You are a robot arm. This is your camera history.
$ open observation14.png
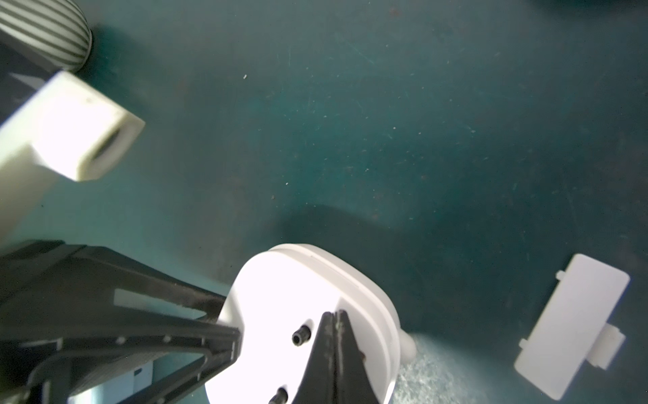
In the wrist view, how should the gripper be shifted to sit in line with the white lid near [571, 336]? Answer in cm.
Right by 10.5 centimeters, down by 0.6 centimeters.
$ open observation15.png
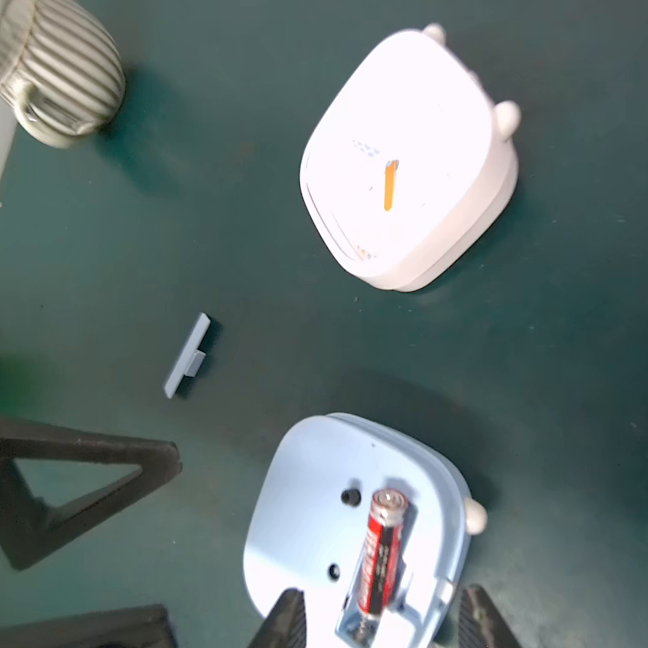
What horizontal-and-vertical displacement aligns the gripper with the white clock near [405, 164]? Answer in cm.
Right by 1.4 centimeters, up by 8.0 centimeters.
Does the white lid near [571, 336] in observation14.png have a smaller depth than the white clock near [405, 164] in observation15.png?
Yes.
